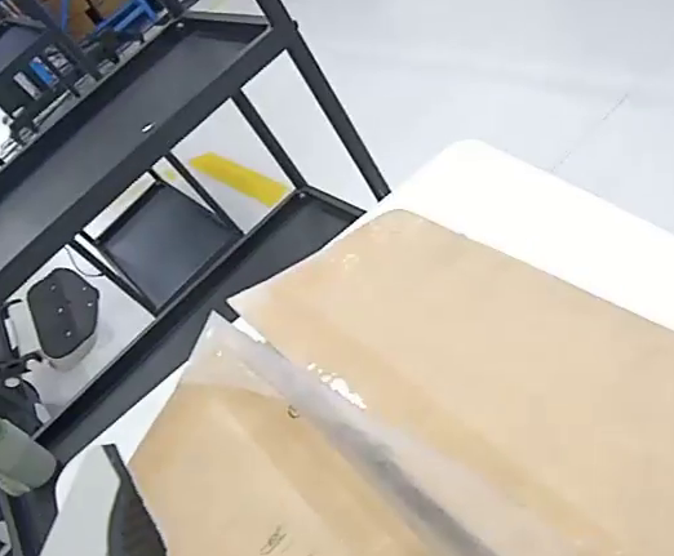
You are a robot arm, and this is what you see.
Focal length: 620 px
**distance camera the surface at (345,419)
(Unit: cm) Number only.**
26.4

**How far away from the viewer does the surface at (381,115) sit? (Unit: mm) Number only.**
2205

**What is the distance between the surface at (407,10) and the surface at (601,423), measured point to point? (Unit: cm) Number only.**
272.3

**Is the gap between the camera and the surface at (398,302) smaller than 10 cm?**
Nope

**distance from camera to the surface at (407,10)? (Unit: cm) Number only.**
269.1

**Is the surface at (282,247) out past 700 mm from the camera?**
Yep

